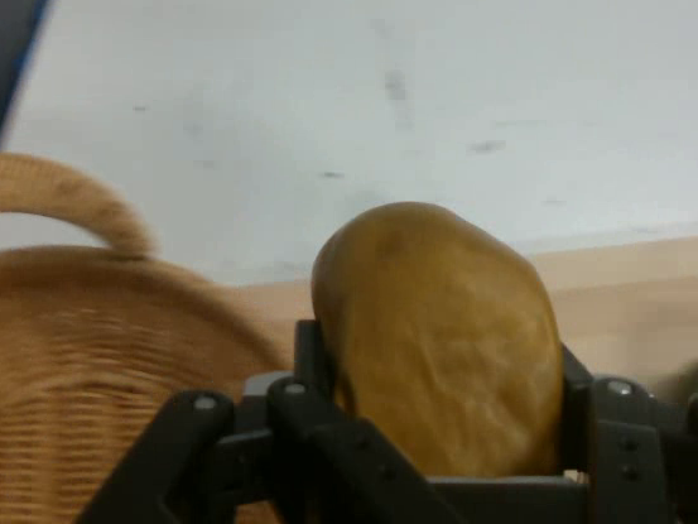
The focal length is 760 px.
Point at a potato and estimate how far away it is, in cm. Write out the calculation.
Pixel: (439, 327)
Opposite edges: (326, 339), (561, 339)
Apparent span = 561 - 326 = 235 px
Actual span ≈ 4.5 cm
Distance = focal length × actual span / apparent span = 760 × 4.5 / 235 = 14.6 cm
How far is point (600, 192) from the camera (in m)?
0.404
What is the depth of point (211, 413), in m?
0.127
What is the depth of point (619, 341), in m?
0.363
